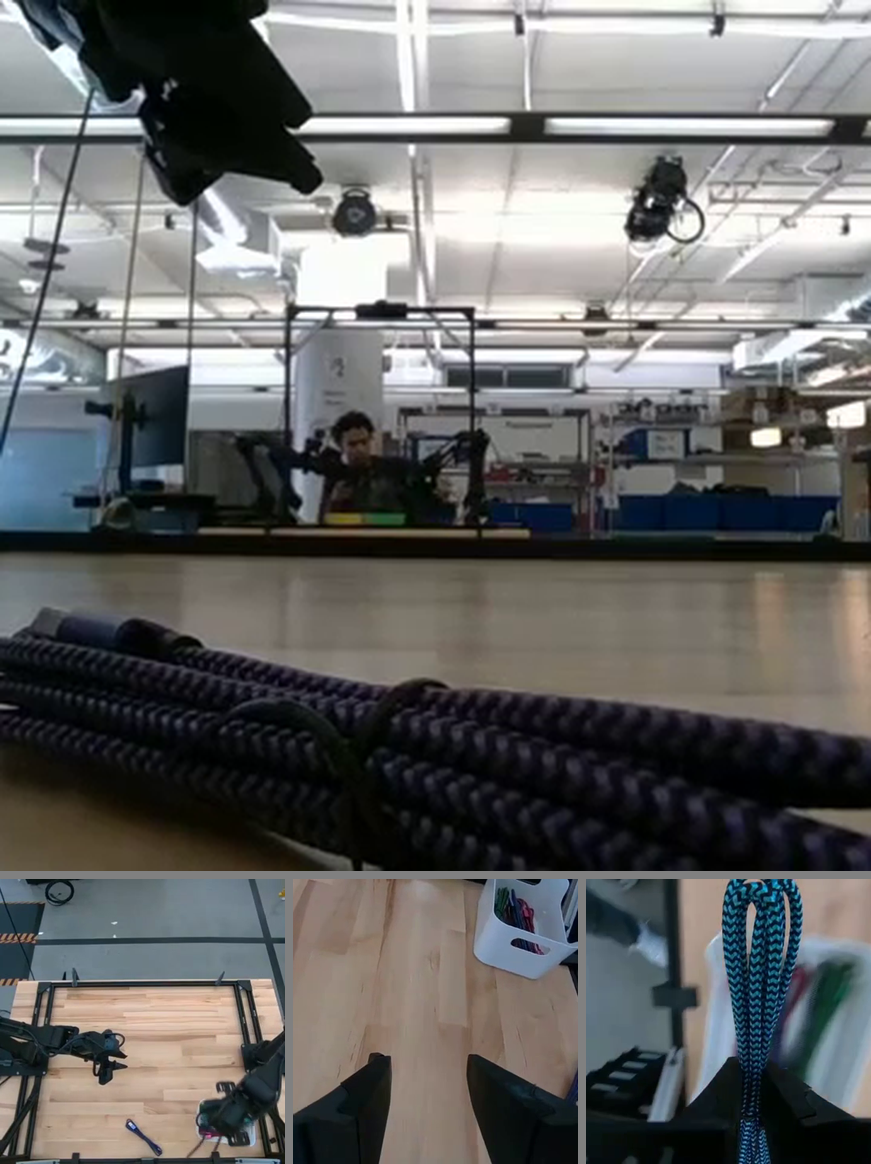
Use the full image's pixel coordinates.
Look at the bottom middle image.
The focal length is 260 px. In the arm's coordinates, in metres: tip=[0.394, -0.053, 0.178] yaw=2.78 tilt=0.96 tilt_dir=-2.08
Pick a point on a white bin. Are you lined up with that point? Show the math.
White bin: at (527, 938)
Going straight down, the gripper lands at: (384, 1143)
Error right in the picture ≈ 0.178 m
Error up in the picture ≈ 0.259 m
Picture right, in the arm's axes = (cos(yaw), sin(yaw)) = (cos(2.78), sin(2.78)) = (-0.935, 0.354)
Picture up, in the arm's axes = (-sin(yaw), cos(yaw)) = (-0.354, -0.935)
Move = error right · picture right + error up · picture up = 0.178 · (-0.935, 0.354) + 0.259 · (-0.354, -0.935) = (-0.258, -0.179) m
Target = tip + move = (0.394, -0.053) + (-0.258, -0.179) = (0.136, -0.232) m
Distance to move = √((-0.258)² + (-0.179)²) = 0.314 m
Lined up (within 0.02 m)? 0.314 ≥ 0.02, so no
